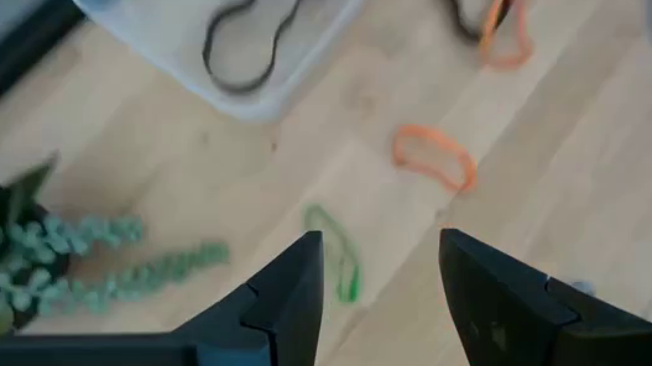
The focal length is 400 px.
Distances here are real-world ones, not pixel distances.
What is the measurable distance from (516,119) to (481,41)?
0.234ft

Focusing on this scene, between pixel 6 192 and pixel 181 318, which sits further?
pixel 181 318

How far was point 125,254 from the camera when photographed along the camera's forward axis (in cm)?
28.8

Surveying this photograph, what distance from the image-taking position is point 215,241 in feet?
0.98

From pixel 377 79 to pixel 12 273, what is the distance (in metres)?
0.27

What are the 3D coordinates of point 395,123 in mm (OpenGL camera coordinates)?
(56, 48, -317)

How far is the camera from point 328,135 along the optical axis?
1.022 feet

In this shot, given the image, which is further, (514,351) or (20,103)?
(20,103)

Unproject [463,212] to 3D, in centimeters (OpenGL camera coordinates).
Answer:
(11.0, -2.3, -31.7)

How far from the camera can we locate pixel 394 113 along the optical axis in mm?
317

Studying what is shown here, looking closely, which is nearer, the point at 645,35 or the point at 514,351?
the point at 514,351

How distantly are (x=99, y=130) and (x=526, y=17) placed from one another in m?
0.35

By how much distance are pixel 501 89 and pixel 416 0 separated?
103mm

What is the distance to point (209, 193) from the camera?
300 millimetres

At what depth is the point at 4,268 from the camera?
21.6 cm

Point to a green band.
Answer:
(337,255)

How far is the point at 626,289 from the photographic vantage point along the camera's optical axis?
324 mm

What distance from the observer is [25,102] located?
11.46 inches
